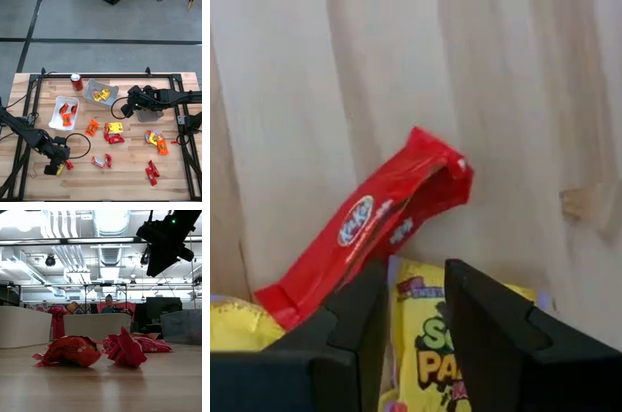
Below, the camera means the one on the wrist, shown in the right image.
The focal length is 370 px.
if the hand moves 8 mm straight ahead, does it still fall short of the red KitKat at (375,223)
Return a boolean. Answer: true
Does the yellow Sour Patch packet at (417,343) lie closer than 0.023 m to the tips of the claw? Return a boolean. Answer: false
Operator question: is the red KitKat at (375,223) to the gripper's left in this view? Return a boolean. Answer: true
